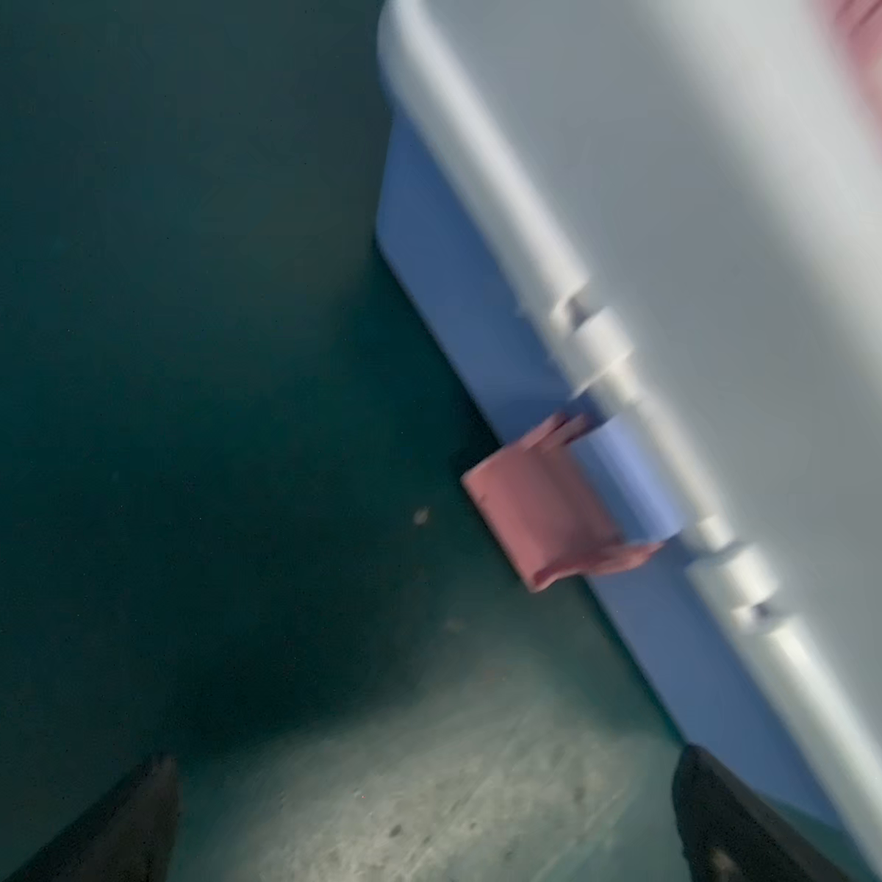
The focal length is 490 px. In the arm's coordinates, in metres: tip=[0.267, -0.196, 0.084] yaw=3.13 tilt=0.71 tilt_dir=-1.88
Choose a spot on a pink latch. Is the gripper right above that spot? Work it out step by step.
Pink latch: at (536, 500)
Where the gripper would land: (366, 681)
Error right in the image ≈ 0.056 m
Error up in the image ≈ 0.057 m
Image right, in the arm's axes = (cos(yaw), sin(yaw)) = (cos(3.13), sin(3.13)) = (-1.000, 0.012)
Image up, in the arm's axes = (-sin(yaw), cos(yaw)) = (-0.012, -1.000)
Move = error right × image right + error up × image up = 0.056 × (-1.000, 0.012) + 0.057 × (-0.012, -1.000) = (-0.057, -0.056) m
Target = tip + move = (0.267, -0.196) + (-0.057, -0.056) = (0.210, -0.252) m
Distance to move = √((-0.057)² + (-0.056)²) = 0.080 m
Lined up (within 0.02 m)? 0.080 ≥ 0.02, so no
